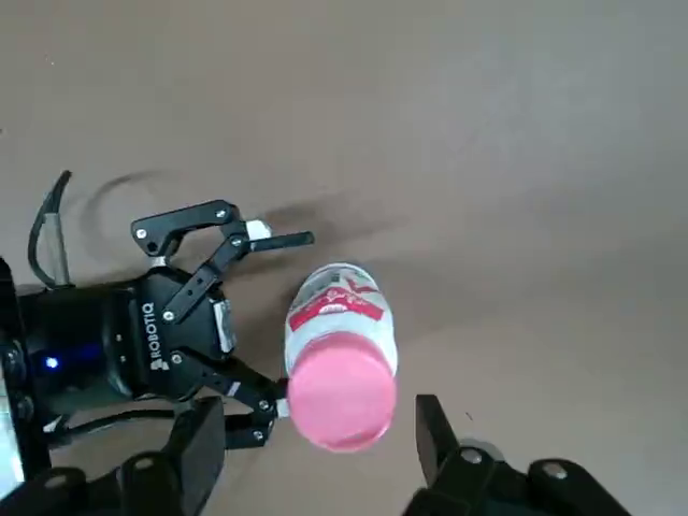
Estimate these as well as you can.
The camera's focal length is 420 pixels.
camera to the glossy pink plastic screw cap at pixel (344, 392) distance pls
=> 145 millimeters
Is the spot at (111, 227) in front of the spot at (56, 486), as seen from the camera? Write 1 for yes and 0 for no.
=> 0
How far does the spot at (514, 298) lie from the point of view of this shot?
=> 348 millimeters
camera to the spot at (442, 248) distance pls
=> 345 millimeters
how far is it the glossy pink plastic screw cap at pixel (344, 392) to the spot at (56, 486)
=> 83 millimeters
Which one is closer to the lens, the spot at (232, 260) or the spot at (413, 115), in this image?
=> The spot at (232, 260)
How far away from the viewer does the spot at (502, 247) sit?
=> 345 millimeters
